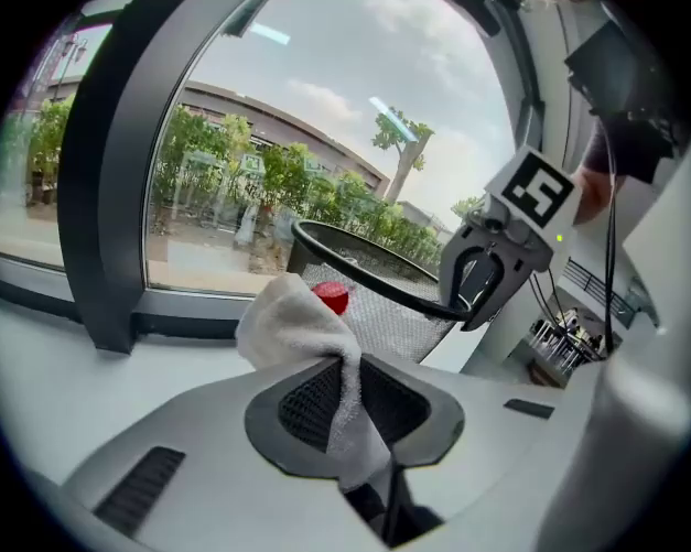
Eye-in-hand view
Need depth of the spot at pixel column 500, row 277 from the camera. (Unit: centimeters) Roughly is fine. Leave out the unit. 13
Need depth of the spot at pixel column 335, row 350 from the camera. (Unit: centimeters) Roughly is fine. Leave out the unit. 10
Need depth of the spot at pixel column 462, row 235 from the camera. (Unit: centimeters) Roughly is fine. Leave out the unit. 15
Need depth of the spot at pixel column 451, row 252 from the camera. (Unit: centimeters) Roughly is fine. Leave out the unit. 17
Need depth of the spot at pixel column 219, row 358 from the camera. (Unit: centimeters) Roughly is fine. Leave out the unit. 22
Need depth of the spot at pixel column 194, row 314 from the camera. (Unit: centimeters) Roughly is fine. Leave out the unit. 21
